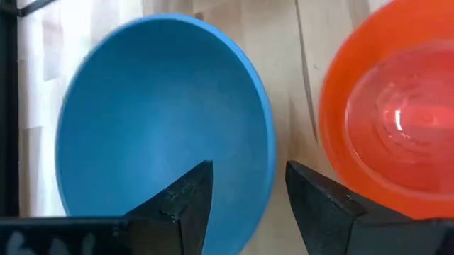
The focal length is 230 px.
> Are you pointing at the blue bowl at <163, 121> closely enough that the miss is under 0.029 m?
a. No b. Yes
a
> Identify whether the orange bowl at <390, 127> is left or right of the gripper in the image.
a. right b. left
a
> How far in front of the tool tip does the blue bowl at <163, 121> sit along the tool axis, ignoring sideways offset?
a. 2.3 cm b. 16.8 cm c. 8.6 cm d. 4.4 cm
c
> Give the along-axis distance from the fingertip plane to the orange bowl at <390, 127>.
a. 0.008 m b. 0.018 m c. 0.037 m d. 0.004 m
c
